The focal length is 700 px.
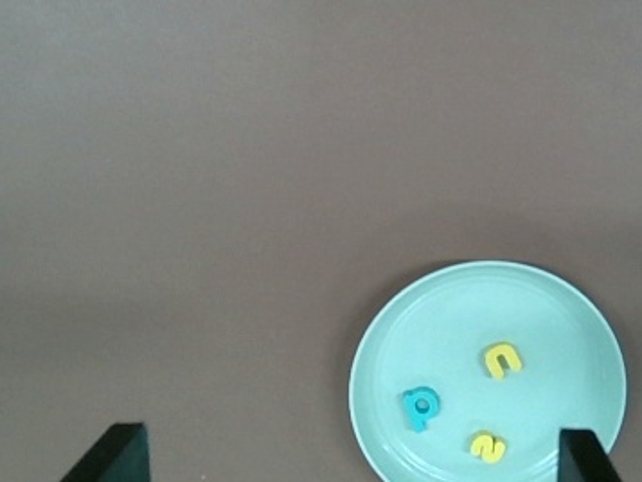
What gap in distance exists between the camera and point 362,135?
1.601ft

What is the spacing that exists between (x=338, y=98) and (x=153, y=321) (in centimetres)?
21.4

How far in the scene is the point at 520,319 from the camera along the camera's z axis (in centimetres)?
49.6

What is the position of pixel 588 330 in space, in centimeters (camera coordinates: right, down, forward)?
(19.1, 6.4, 48.4)

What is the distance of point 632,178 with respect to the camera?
472 millimetres

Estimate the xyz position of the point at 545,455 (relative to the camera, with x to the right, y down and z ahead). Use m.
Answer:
(0.169, 0.161, 0.517)

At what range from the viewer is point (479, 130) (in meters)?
0.478

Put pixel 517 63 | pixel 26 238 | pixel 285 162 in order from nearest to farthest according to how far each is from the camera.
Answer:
pixel 517 63 < pixel 285 162 < pixel 26 238

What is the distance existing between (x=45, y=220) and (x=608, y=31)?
422 millimetres

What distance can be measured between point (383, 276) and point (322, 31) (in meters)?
0.179

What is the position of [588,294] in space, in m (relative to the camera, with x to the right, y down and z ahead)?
(0.196, 0.039, 0.494)

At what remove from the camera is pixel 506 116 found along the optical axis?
473 millimetres

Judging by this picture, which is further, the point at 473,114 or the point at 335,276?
the point at 335,276

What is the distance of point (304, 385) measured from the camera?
53.3cm

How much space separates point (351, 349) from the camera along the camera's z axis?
0.523 m

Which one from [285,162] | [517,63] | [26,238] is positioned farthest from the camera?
[26,238]

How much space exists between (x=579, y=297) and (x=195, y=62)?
12.37 inches

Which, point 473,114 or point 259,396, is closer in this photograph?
point 473,114

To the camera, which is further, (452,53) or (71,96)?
(71,96)

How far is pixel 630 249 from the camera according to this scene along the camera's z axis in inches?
19.03

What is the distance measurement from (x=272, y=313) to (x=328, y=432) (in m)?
0.101

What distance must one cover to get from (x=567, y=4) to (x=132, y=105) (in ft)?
1.023

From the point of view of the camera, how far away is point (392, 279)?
20.00 inches
